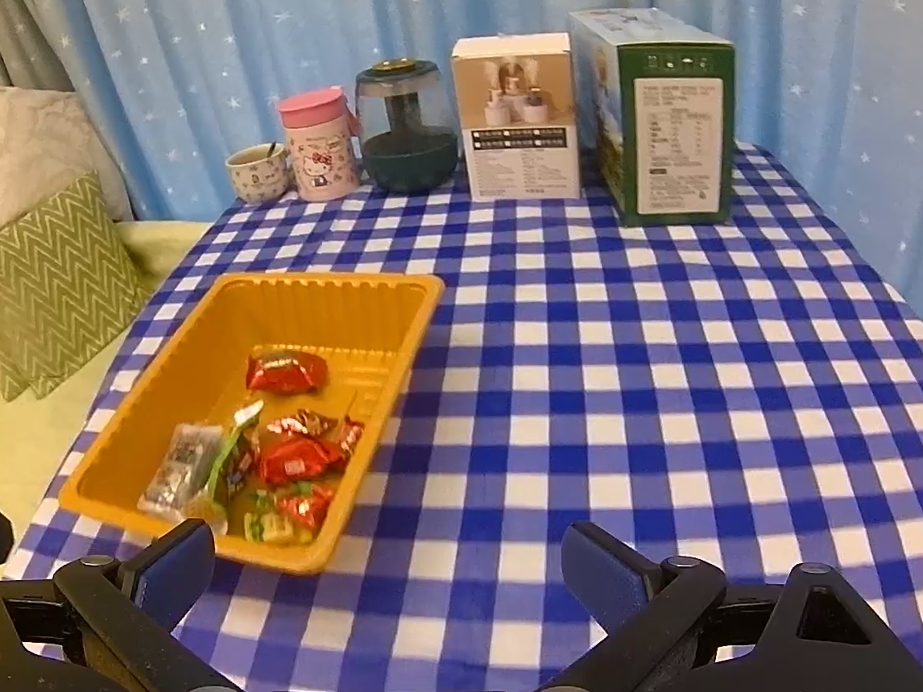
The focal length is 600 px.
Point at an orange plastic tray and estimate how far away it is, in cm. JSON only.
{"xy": [365, 322], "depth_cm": 51.6}
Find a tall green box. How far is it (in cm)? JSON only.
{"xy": [651, 78], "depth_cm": 48.8}
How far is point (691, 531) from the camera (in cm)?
33.9
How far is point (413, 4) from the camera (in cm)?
82.8
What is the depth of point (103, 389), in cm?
57.4
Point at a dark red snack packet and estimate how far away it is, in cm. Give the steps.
Location: (284, 369)
Edge pixels: (246, 372), (327, 372)
Size in pixels = 327 - 246 = 81 px
Actual size: about 6.8 cm
Depth = focal length * actual size / size in pixels = 600 * 6.8 / 81 = 50.4 cm
